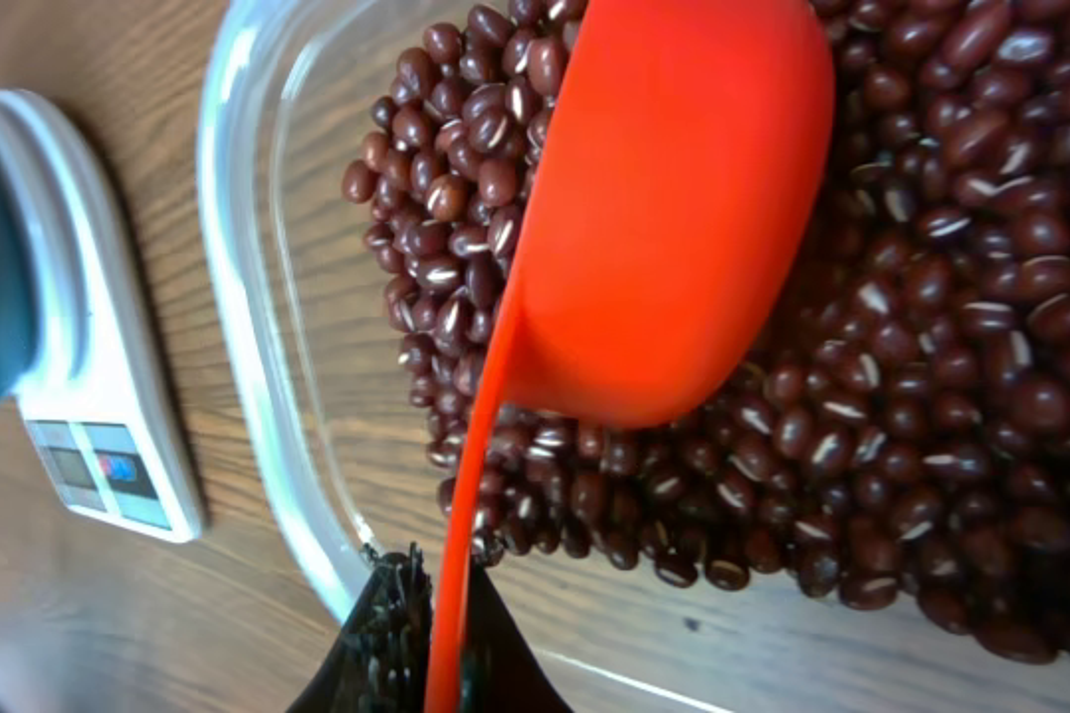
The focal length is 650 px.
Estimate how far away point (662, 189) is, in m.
0.079
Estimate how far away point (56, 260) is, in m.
0.263
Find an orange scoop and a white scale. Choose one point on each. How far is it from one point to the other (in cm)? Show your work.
Orange scoop: pixel (678, 179), depth ≈ 7.8 cm
White scale: pixel (92, 395), depth ≈ 29.6 cm
Gap in the image plane ≈ 19.7 cm
Depth gap = 29.6 - 7.8 = 21.8 cm
Straight-line distance = sqrt(gap in the image plane^2 + depth gap^2) = sqrt(19.7^2 + 21.8^2) = 29.4 cm
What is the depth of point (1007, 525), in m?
0.077
